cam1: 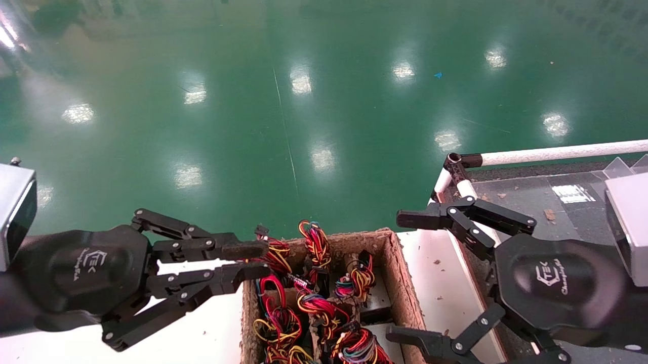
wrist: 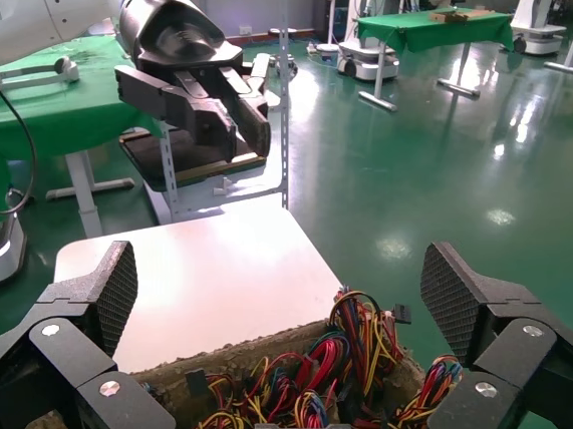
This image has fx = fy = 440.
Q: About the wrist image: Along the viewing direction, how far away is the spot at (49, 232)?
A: Approximately 2270 millimetres.
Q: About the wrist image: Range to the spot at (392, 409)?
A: 420 millimetres from the camera.
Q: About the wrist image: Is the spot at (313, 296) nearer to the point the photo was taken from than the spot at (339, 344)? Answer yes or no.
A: No
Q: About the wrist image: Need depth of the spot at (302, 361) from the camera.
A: The camera is 426 millimetres from the spot at (302, 361).
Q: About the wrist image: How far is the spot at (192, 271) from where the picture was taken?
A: Its depth is about 915 millimetres.
